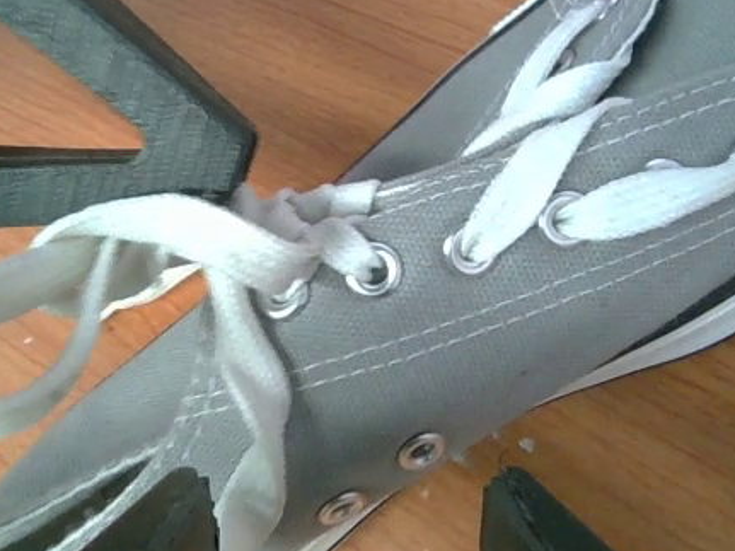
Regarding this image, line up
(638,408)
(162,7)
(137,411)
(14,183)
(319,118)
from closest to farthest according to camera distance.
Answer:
(14,183)
(137,411)
(638,408)
(319,118)
(162,7)

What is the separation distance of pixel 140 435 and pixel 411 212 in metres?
0.067

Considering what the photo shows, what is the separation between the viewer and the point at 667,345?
12.9 cm

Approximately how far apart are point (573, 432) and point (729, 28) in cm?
8.6

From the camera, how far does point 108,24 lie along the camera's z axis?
91 millimetres

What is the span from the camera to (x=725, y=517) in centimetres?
13.7

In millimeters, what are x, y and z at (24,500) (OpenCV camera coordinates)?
(-66, 44, 126)

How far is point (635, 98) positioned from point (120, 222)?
0.085 meters

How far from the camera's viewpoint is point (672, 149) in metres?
0.109

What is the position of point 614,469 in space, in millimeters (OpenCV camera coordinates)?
(53, 42, 145)

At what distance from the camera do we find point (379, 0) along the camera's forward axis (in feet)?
0.666

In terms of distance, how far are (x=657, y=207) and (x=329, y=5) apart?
0.455 feet

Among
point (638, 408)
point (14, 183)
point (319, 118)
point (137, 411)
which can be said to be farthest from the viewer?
point (319, 118)

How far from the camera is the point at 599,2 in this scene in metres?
0.135

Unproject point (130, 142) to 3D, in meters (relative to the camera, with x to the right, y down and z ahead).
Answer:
(-0.078, -0.044, 0.215)

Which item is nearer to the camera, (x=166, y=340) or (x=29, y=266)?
(x=29, y=266)

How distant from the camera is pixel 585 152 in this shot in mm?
108

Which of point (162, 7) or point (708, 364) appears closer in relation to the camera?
point (708, 364)

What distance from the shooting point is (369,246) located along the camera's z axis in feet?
0.350

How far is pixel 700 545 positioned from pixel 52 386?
12.6 cm

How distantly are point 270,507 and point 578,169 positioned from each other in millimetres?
74

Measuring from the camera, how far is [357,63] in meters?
0.198
